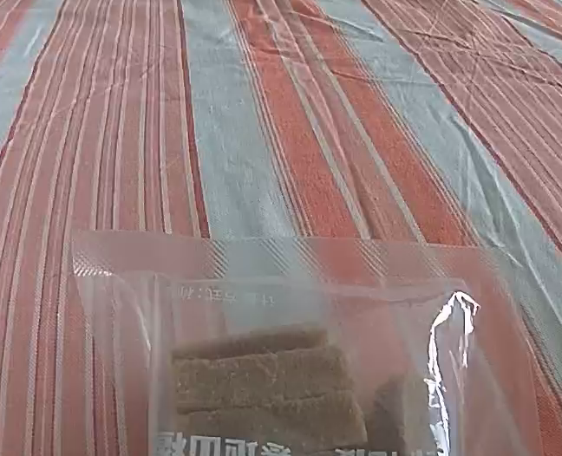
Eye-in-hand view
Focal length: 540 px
Which lies at the greater depth: the spot at pixel 479,146 or the spot at pixel 173,16?
Answer: The spot at pixel 173,16.
Work out how much farther the spot at pixel 88,328 lies from the camera than the spot at pixel 116,452 does.
Answer: 2.6 cm.
What's the z-distance of the spot at pixel 432,199 from the camera?
Answer: 17.5 cm.
